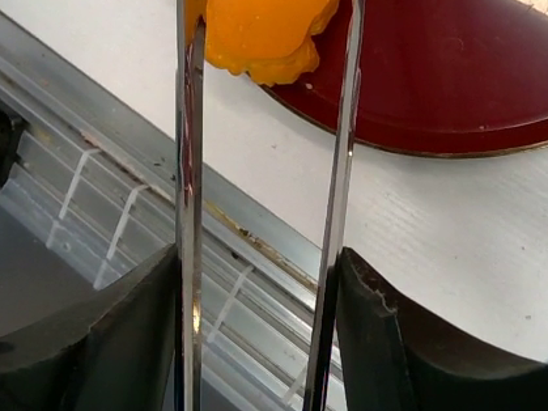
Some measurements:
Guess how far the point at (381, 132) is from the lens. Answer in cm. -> 27 centimetres
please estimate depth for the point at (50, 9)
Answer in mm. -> 363 millimetres
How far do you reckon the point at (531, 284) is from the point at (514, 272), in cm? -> 1 centimetre
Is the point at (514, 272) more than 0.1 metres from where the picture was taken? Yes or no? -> Yes
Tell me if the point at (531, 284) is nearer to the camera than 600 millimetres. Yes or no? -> Yes
